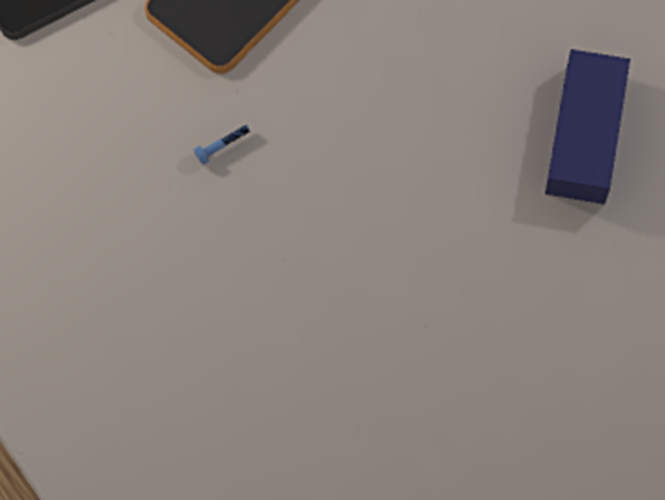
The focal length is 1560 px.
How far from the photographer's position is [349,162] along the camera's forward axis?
0.946 meters

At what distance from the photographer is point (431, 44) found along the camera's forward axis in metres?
0.969

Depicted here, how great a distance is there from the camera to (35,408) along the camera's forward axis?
906 mm

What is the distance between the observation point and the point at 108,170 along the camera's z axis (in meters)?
0.952

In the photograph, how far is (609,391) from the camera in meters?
0.892
